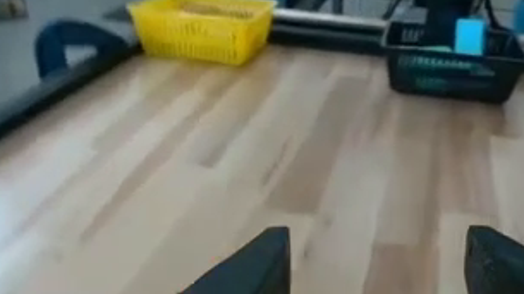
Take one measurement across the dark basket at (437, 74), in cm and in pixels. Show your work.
Physical size ≈ 13.9 cm
Opposite edges: (387, 57), (522, 69)
Size in the image = √((522 - 387)² + (69 - 57)²) = 136 px
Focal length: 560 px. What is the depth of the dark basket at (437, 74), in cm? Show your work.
Depth = focal length × physical size / size in the image = 560 × 13.9 / 136 = 57.2 cm
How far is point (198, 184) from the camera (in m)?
0.416
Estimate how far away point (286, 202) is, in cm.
40.5
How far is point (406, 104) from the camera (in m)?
0.582
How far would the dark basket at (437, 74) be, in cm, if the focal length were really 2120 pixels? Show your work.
Depth = focal length × physical size / size in the image = 2120 × 13.9 / 136 = 216.7 cm
